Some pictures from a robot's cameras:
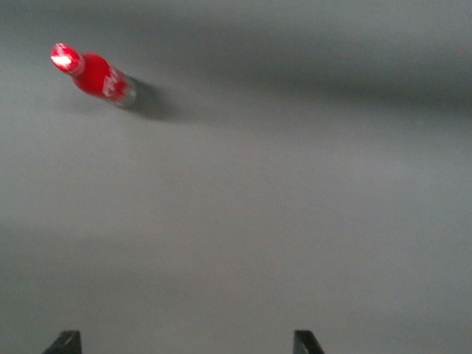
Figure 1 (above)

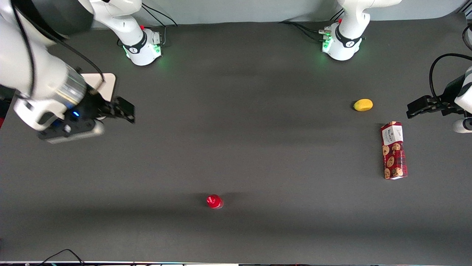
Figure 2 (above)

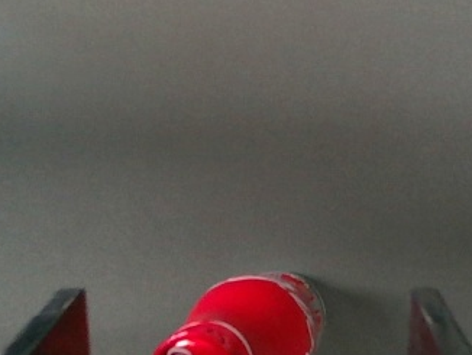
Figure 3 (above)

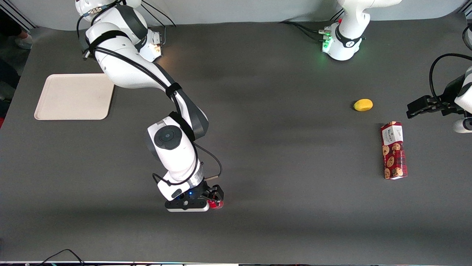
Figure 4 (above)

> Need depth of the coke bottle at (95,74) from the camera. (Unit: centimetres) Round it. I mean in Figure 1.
46
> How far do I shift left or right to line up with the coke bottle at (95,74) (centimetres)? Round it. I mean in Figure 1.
left by 13
